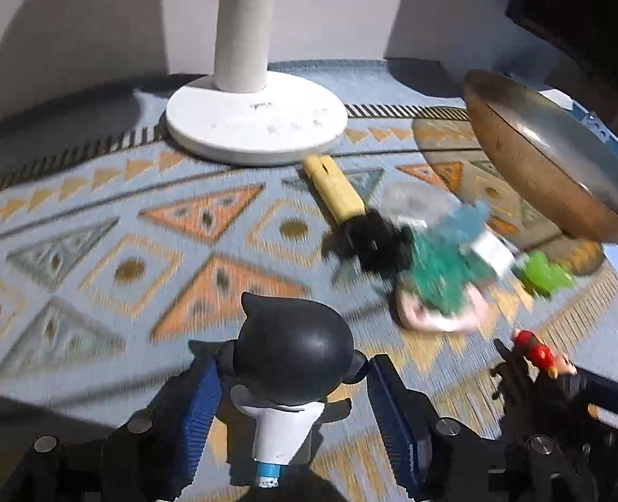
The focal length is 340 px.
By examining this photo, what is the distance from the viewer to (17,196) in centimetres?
18.4

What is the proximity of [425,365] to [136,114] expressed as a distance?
1.000ft

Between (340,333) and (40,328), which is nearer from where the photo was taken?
(340,333)

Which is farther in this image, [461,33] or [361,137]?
[461,33]

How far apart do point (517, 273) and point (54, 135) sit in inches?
16.11

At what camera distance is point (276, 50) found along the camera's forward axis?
1.074ft

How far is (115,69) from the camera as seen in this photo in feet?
0.869

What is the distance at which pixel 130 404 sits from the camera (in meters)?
0.122

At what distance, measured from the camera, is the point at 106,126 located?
247mm

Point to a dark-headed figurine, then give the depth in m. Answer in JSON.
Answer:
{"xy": [290, 363], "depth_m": 0.097}

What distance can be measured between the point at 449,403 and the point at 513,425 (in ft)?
0.152

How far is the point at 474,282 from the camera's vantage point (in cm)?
18.2

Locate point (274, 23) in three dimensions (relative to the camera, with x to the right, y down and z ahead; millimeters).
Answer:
(-33, -246, 300)

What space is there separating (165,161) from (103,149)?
62mm

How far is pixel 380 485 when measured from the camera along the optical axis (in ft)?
0.386

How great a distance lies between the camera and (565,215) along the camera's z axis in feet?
0.717

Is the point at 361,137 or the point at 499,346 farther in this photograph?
the point at 361,137

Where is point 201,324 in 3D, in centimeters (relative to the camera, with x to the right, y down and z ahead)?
(-5.2, 3.5, 15.4)
